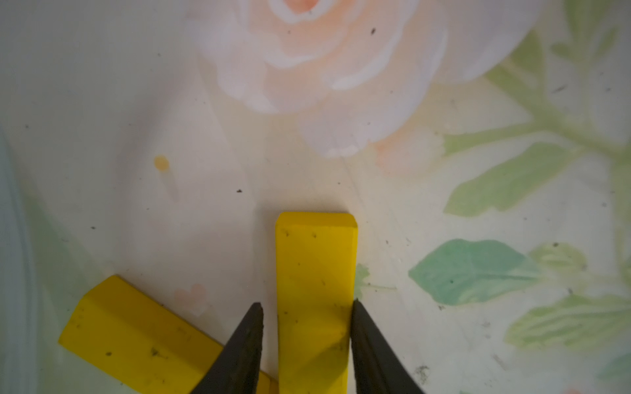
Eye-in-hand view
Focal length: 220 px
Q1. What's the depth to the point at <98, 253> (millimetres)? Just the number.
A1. 103

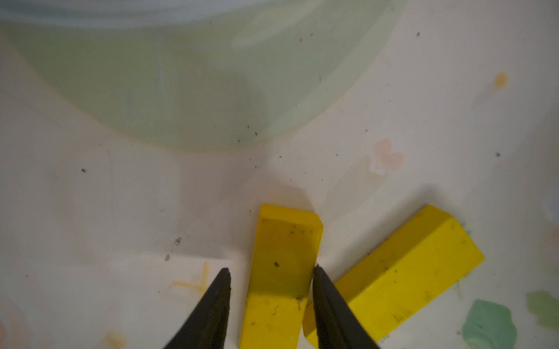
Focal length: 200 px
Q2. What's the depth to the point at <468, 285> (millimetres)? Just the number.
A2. 112

